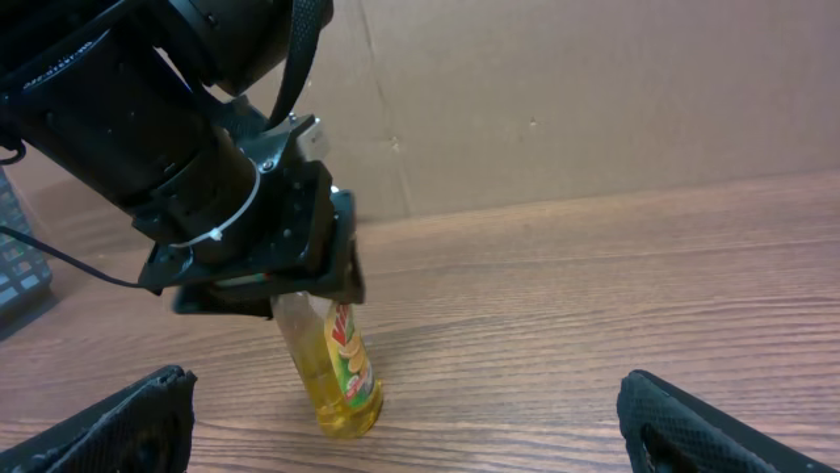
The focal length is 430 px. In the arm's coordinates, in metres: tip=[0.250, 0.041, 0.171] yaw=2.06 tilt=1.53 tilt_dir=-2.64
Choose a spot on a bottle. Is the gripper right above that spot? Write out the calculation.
Bottle: pixel (322, 335)
Where the gripper would land: below the image
Error right in the image ≈ -0.082 m
Error up in the image ≈ 0.147 m
Image right, in the arm's axes = (cos(yaw), sin(yaw)) = (cos(2.06), sin(2.06)) = (-0.470, 0.883)
Image up, in the arm's axes = (-sin(yaw), cos(yaw)) = (-0.883, -0.470)
Move = error right × image right + error up × image up = -0.082 × (-0.470, 0.883) + 0.147 × (-0.883, -0.470) = (-0.091, -0.141) m
Goal = tip + move = (0.250, 0.041) + (-0.091, -0.141) = (0.159, -0.100) m
Distance to move = √((-0.091)² + (-0.141)²) = 0.168 m
Lined up (within 0.02 m)? 0.168 ≥ 0.02, so no
